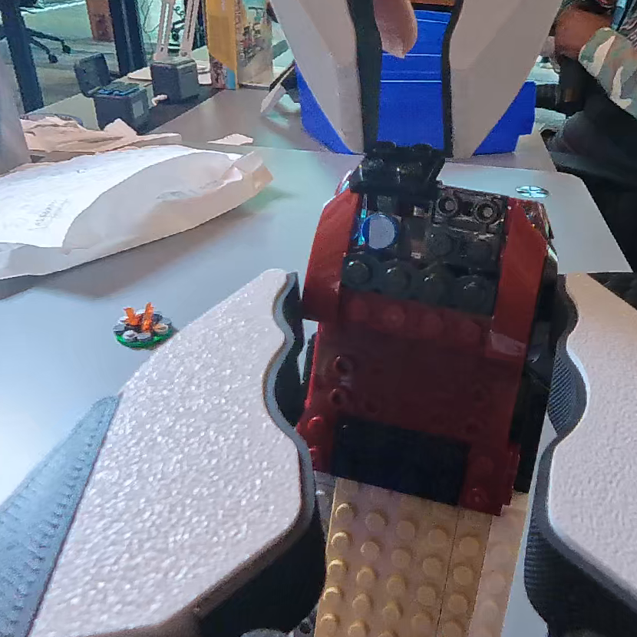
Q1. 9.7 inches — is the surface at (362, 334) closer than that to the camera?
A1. Yes.

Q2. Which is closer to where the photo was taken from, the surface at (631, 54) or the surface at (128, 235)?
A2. The surface at (128, 235).

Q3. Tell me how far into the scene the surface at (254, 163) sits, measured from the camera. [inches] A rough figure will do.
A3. 23 inches.

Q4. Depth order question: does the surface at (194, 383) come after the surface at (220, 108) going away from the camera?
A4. No.

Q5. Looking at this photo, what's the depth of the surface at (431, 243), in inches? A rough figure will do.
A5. 5 inches.

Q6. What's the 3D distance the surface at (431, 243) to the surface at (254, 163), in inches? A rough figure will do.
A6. 19 inches.

